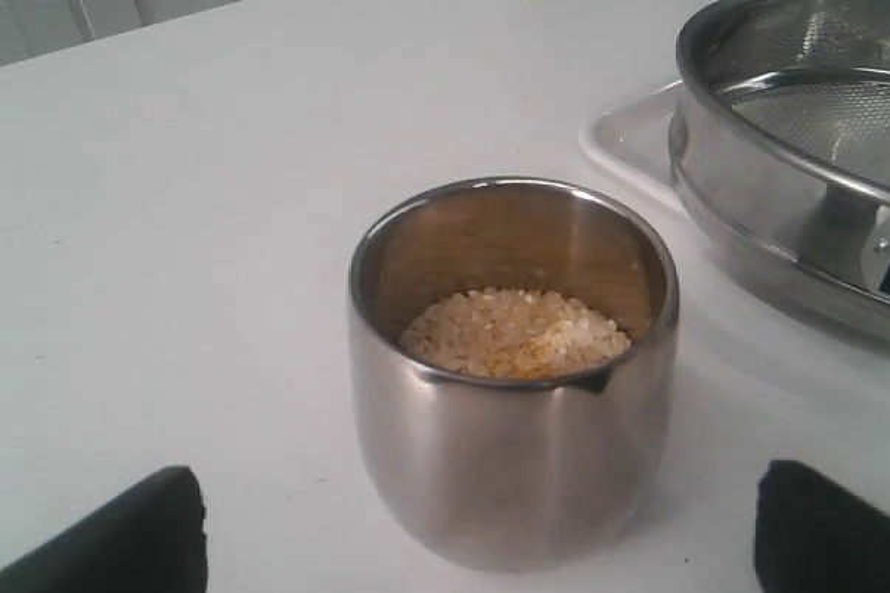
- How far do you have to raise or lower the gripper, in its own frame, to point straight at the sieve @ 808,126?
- up 0.039 meters
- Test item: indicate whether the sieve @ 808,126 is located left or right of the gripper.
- right
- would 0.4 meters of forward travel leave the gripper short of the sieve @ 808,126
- no
